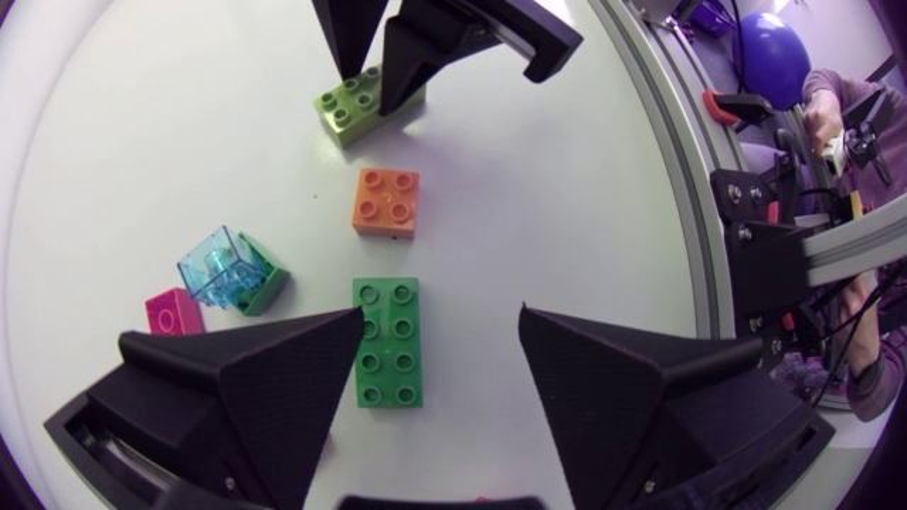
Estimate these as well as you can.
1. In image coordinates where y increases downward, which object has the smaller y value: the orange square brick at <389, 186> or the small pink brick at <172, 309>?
the orange square brick
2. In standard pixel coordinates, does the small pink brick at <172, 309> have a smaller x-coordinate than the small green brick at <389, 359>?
yes
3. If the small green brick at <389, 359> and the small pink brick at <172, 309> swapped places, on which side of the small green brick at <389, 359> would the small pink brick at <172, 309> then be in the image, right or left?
right
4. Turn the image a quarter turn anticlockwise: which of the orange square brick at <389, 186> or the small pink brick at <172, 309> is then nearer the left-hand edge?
the orange square brick
